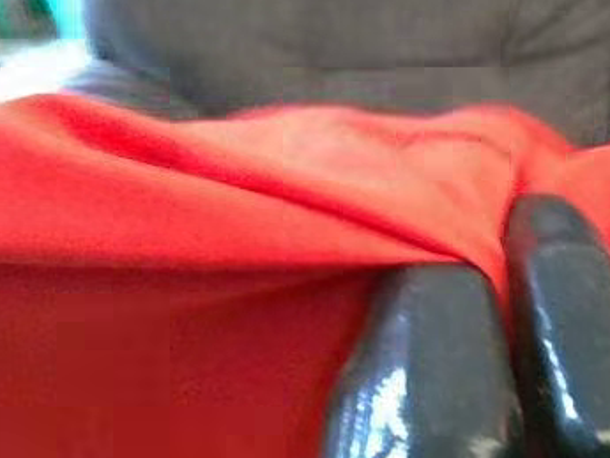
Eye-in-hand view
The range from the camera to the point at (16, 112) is 3 in.
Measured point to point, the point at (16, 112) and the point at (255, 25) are 31 in apart.
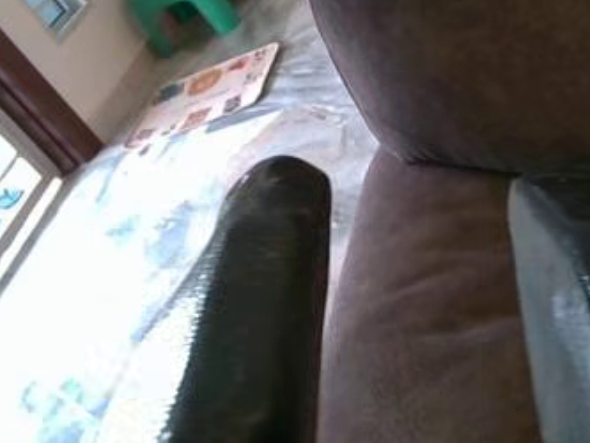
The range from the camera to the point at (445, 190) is 21 in.
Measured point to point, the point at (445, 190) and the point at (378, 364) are 6 in apart.
